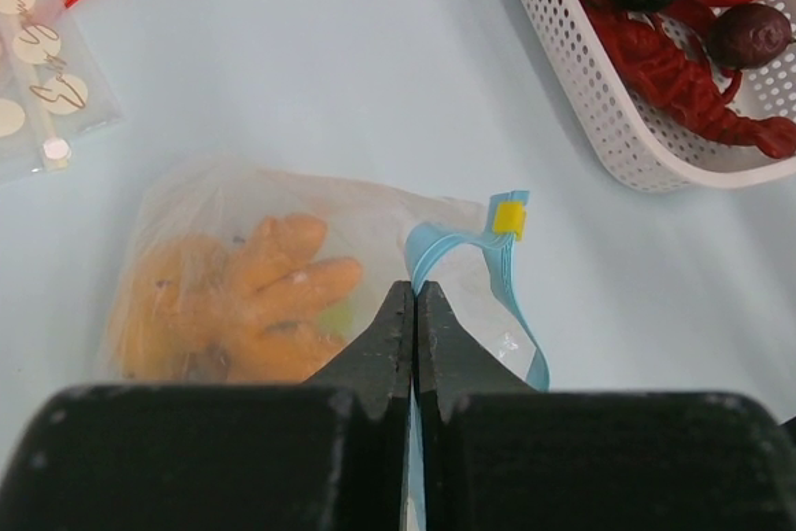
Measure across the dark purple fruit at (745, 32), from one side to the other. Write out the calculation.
Real size ≈ 5.8 cm
Edges: (731, 8), (765, 64)
Apparent size = sqrt((765 - 731)^2 + (64 - 8)^2) = 66 px
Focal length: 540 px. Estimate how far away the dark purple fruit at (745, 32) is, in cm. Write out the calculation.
Depth = focal length * real size / apparent size = 540 * 5.8 / 66 = 47.5 cm
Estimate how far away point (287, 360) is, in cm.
31.4
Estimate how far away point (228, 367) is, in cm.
31.5
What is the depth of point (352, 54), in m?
0.439
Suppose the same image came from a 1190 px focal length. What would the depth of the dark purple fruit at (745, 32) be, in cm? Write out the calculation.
Depth = focal length * real size / apparent size = 1190 * 5.8 / 66 = 104.6 cm
